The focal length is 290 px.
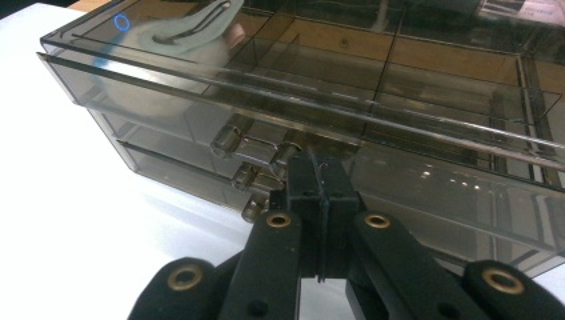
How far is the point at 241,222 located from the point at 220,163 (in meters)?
0.05

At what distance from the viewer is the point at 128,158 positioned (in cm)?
19.8

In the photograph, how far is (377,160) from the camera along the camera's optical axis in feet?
0.29

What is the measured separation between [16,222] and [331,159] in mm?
220

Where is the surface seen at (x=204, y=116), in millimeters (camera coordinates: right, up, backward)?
(-31, 17, -115)

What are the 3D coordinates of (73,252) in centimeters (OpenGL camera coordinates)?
(-12.8, -5.7, -17.7)

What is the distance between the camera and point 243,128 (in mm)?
109

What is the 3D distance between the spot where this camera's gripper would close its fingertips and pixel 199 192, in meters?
0.10

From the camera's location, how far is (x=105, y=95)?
135mm

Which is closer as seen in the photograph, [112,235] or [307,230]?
[307,230]

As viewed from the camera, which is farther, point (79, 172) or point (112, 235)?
point (79, 172)

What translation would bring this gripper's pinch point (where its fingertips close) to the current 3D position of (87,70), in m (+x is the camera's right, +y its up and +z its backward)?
(-0.096, 0.047, -0.016)

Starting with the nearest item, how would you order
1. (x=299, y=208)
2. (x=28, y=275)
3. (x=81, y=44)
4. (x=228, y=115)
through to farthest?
(x=299, y=208), (x=228, y=115), (x=81, y=44), (x=28, y=275)

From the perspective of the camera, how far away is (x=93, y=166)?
8.65 inches

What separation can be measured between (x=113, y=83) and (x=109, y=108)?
0.03 m

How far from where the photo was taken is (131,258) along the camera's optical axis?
17.4 cm

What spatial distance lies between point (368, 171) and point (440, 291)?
0.05 metres

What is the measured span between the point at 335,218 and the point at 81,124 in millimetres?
258

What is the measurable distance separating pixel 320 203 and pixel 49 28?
1.481 ft

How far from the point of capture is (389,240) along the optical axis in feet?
0.21

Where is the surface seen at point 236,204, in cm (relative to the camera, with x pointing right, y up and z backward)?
(-2.9, -2.8, -18.2)

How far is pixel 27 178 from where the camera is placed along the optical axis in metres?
0.21

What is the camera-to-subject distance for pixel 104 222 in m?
0.19

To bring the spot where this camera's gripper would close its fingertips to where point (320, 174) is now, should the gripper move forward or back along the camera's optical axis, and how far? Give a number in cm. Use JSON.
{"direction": "back", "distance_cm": 2.5}

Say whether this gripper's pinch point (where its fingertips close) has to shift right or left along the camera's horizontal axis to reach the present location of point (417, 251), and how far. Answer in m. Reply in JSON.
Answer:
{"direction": "right", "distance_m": 0.020}

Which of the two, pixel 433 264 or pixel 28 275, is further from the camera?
pixel 28 275

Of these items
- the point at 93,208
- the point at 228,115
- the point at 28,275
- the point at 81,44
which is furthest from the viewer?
the point at 93,208
